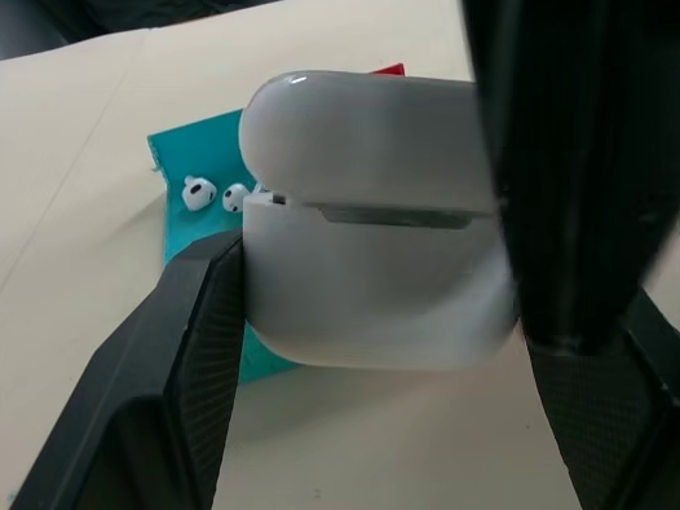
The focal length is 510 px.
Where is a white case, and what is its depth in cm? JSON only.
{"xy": [374, 250], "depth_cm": 8.3}
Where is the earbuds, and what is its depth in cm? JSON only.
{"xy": [210, 193], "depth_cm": 28.2}
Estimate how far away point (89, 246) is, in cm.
28.4
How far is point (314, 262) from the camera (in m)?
0.084
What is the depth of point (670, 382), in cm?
6.0
